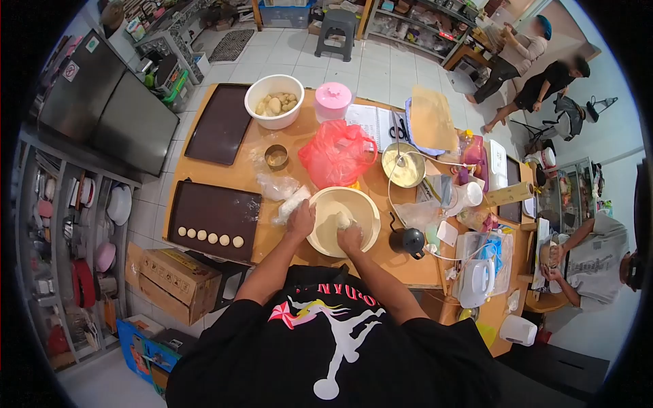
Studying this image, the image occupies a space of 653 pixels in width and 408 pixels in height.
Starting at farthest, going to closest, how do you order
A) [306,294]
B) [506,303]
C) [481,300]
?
[506,303] → [481,300] → [306,294]

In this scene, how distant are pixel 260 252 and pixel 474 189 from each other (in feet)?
2.643

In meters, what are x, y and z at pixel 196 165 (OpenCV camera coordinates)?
(-0.535, -0.185, 0.692)

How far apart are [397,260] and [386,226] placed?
0.136 m

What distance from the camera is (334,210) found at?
2.307ft

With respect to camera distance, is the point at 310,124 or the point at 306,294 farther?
the point at 310,124

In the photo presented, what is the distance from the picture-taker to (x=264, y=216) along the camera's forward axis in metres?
0.689

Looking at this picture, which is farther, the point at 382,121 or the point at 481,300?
the point at 382,121

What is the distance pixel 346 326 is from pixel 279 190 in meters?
0.507

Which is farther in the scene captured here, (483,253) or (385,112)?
(385,112)

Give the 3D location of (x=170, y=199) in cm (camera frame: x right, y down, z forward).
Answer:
(-62.8, -4.8, 64.0)

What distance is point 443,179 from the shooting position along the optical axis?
62.3 cm

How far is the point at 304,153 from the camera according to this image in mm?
727

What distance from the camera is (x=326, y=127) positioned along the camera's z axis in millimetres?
644

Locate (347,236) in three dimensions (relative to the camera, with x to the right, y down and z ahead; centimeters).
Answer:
(4.7, 7.2, 61.7)

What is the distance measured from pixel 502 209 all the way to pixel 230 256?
1282mm

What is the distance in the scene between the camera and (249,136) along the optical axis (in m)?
0.729

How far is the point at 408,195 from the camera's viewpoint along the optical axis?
767mm

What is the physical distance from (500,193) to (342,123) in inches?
26.55

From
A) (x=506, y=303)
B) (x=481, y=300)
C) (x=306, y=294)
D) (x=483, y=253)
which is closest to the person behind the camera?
(x=306, y=294)

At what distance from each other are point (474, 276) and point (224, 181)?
981mm

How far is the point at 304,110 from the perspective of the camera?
0.738 m

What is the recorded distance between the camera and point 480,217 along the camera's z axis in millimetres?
645
